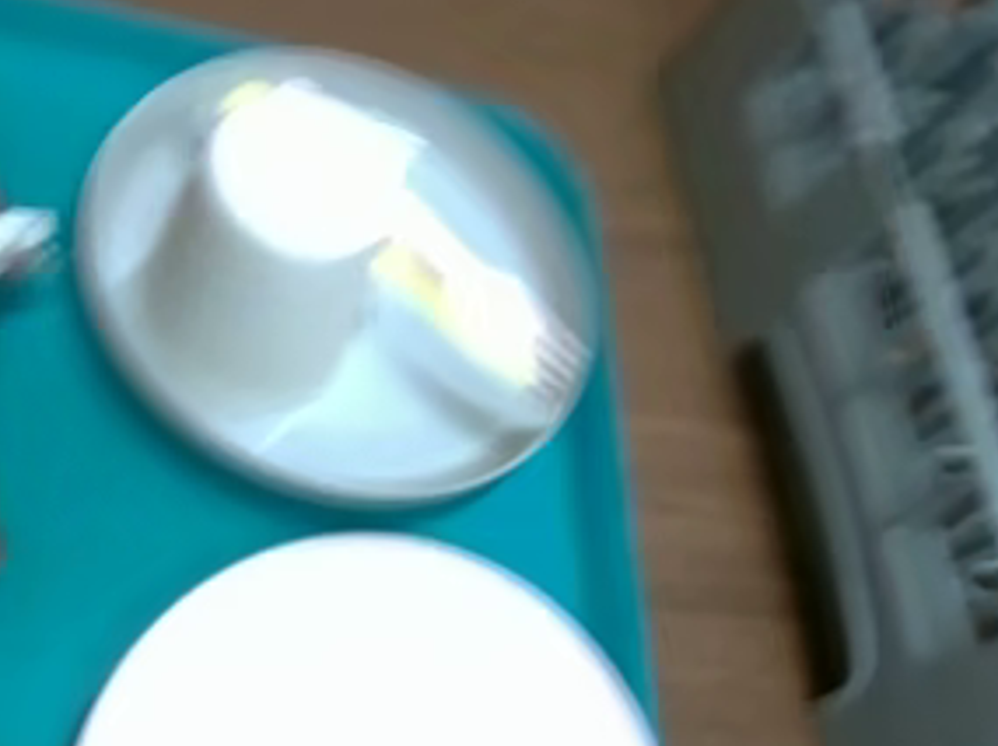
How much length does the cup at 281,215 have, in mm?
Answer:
96 mm.
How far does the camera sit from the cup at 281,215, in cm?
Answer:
That's 31.8 cm.
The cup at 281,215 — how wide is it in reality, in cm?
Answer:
5.9 cm
